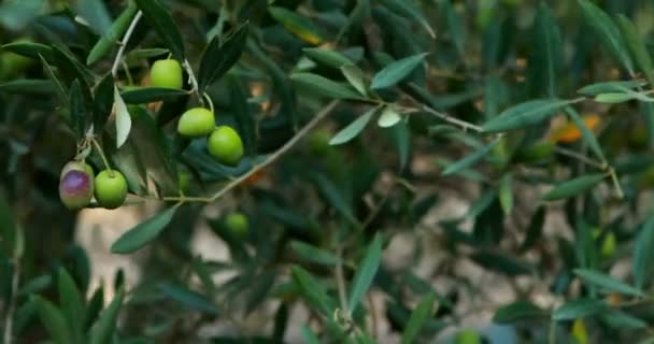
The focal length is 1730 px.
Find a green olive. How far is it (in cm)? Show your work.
Location: (225, 145)
Edge pixels: (215, 129), (236, 165)
Span in the image = sqrt((236 - 215)**2 + (165 - 129)**2) = 42 px
True span ~ 2.0 cm
Distance from the camera = focal length * true span / span in the image = 1730 * 2.0 / 42 = 82.4 cm
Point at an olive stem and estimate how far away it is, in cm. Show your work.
Location: (257, 167)
Edge pixels: (141, 197), (339, 102)
Span in the image = sqrt((339 - 141)**2 + (197 - 102)**2) = 220 px
True span ~ 12.8 cm
Distance from the camera = focal length * true span / span in the image = 1730 * 12.8 / 220 = 100.7 cm
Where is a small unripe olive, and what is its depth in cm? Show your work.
Location: (110, 188)
Edge pixels: (109, 170), (111, 208)
Span in the image = sqrt((111 - 109)**2 + (208 - 170)**2) = 38 px
True span ~ 1.7 cm
Distance from the camera = focal length * true span / span in the image = 1730 * 1.7 / 38 = 77.4 cm
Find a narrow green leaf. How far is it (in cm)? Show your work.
Location: (524, 115)
Edge pixels: (482, 128), (572, 101)
Span in the image = sqrt((572 - 482)**2 + (128 - 101)**2) = 94 px
True span ~ 4.9 cm
Distance from the camera = focal length * true span / span in the image = 1730 * 4.9 / 94 = 90.2 cm
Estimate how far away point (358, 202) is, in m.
1.142
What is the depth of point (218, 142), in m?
0.831
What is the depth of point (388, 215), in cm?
119.0
